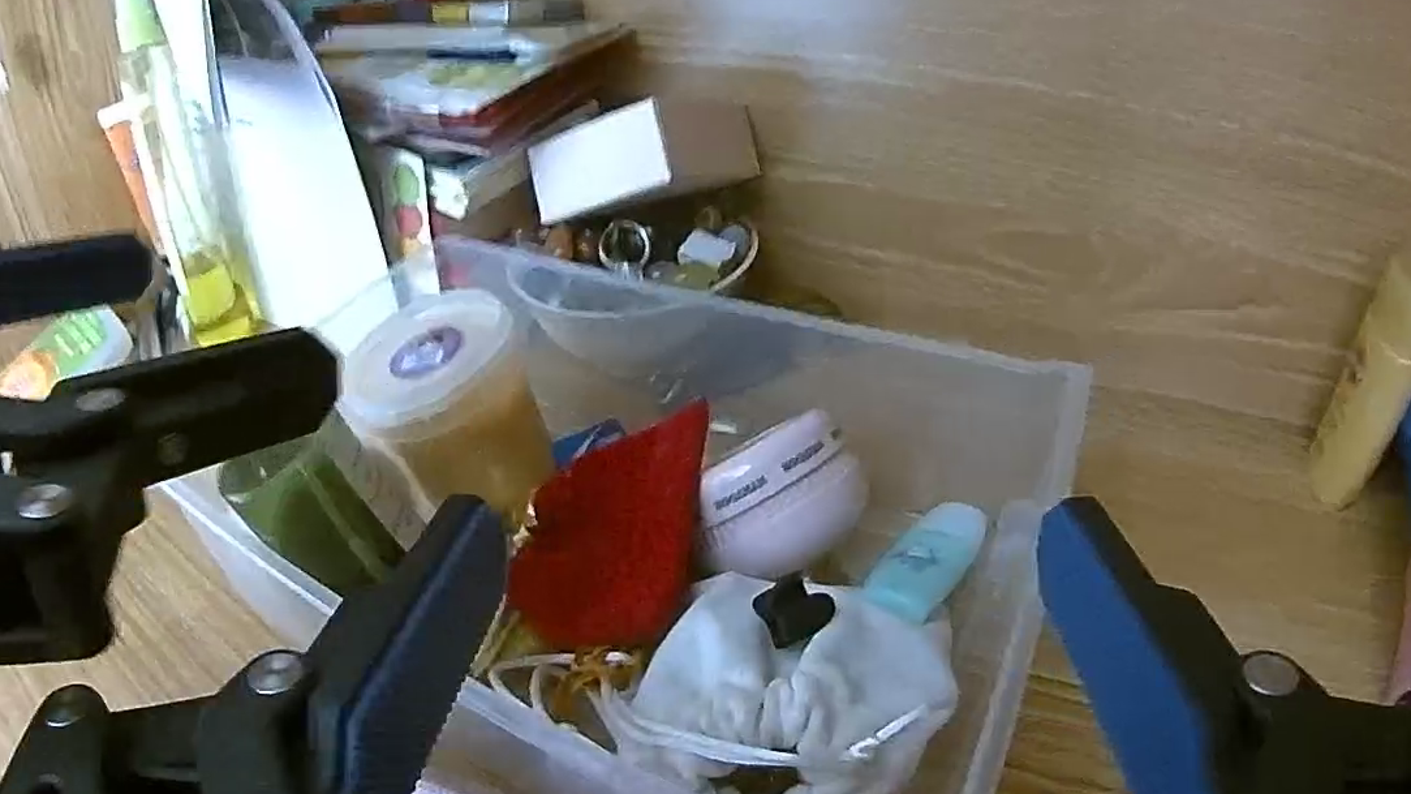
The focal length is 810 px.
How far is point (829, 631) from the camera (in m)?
0.173
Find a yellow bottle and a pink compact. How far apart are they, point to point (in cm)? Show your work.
Yellow bottle: pixel (1372, 400), depth ~ 23.5 cm
Pink compact: pixel (781, 485), depth ~ 21.6 cm
Offset in the image plane ~ 22.1 cm
Depth offset = 23.5 - 21.6 = 1.9 cm
Distance = sqrt(offset in the image plane**2 + depth offset**2) = sqrt(22.1**2 + 1.9**2) = 22.2 cm
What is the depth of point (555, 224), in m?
0.333
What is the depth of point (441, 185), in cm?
31.1
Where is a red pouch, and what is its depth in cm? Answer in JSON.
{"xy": [618, 545], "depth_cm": 21.4}
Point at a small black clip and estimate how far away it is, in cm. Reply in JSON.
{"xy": [787, 609], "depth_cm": 17.4}
